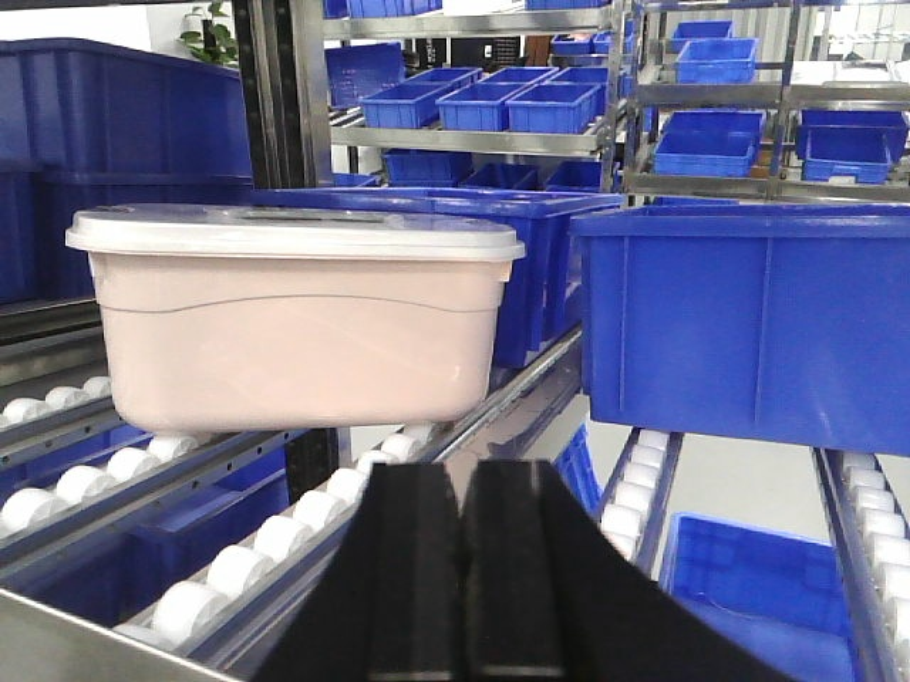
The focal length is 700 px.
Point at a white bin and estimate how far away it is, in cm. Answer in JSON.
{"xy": [290, 334], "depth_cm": 48.5}
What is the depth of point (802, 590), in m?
1.141
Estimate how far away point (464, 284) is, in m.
0.507
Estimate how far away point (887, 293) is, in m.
0.480
